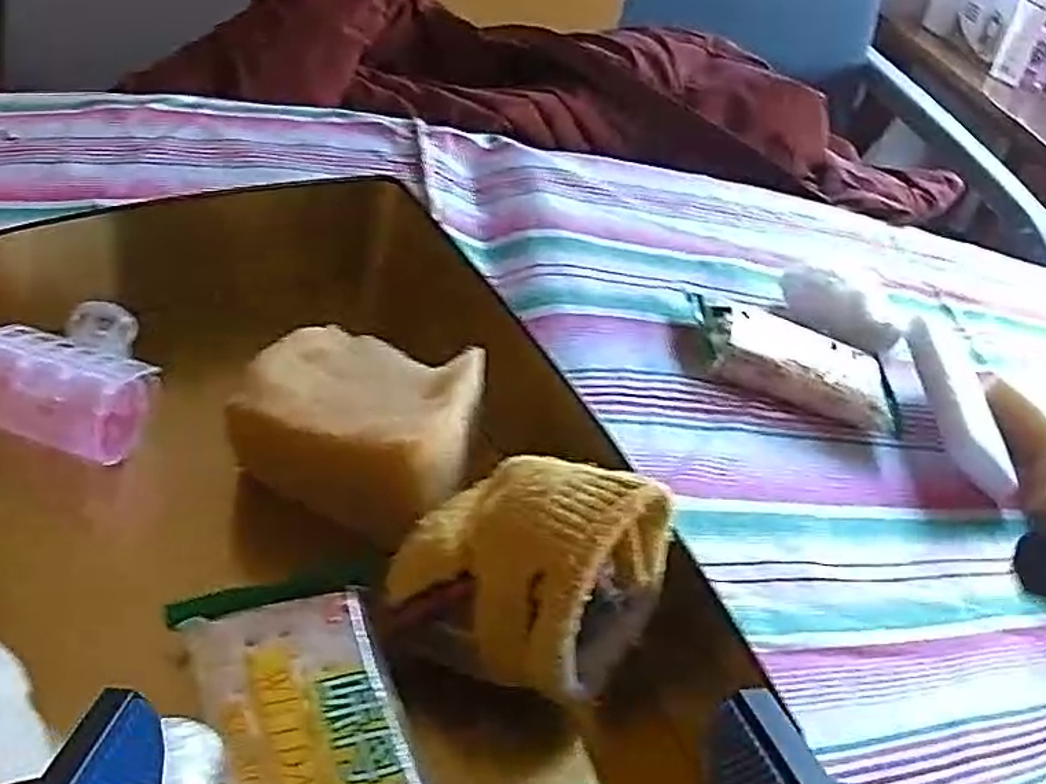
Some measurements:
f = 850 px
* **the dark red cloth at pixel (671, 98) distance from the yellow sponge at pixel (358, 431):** 18.6 inches
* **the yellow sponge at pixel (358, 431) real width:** 3.0 inches
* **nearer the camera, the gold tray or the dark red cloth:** the gold tray
